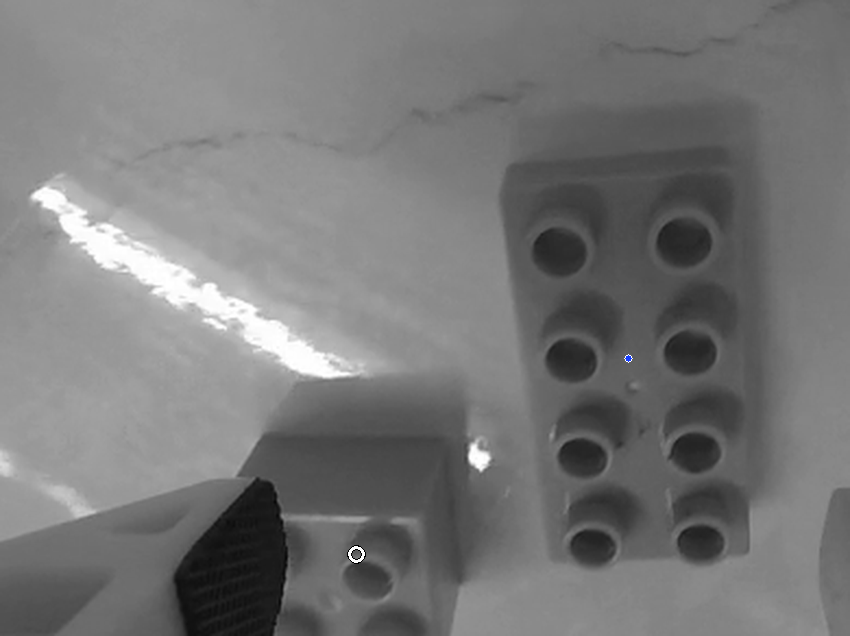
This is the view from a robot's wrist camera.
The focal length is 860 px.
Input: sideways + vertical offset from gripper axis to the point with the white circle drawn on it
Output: 2.8 cm to the left, then 2.8 cm down.
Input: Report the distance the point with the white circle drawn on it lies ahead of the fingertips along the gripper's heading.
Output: 2.0 cm.
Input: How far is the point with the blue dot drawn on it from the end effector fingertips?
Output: 3.1 cm.
